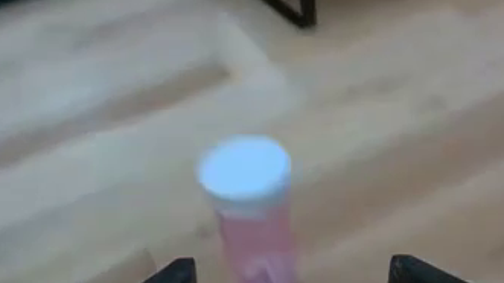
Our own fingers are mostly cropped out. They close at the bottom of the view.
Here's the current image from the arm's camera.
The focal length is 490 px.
1. how far left or right do the fingers have to go to be in line with the upright pink medicine bottle at [250, 224]
0.9 cm left
2. remaining gripper advance to the upright pink medicine bottle at [250, 224]?
Roughly 3.1 cm
